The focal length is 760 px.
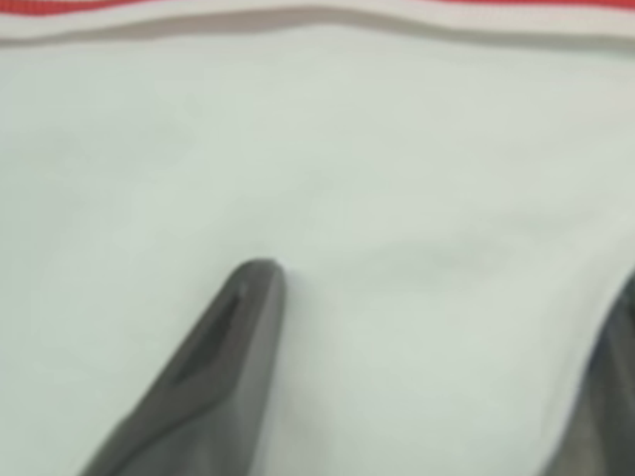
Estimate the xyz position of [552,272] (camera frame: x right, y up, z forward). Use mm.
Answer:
(30, -4, 94)

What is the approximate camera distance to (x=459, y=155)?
10.6cm

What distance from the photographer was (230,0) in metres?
0.123

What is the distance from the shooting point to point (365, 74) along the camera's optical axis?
115mm

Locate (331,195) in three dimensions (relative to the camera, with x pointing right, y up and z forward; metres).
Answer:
(0.002, 0.006, 0.108)

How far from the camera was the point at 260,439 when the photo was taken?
9.6 centimetres

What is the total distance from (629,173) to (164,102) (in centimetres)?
7.0

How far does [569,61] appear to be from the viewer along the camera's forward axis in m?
0.107

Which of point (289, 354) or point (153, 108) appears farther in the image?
point (153, 108)

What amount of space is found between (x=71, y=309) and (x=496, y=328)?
58 millimetres

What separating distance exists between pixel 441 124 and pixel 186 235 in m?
0.039

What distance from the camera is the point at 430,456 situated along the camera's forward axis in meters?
0.090

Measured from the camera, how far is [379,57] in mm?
115

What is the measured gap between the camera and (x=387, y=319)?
99 millimetres

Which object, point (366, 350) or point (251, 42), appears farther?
point (251, 42)

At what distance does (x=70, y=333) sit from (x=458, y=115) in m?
0.061

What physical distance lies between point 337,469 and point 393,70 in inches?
2.28

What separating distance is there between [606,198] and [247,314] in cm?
4.9

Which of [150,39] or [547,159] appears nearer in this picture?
[547,159]

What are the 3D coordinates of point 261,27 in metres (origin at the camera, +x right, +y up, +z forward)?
(-0.008, 0.033, 0.122)

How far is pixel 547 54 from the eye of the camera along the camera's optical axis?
0.354 feet
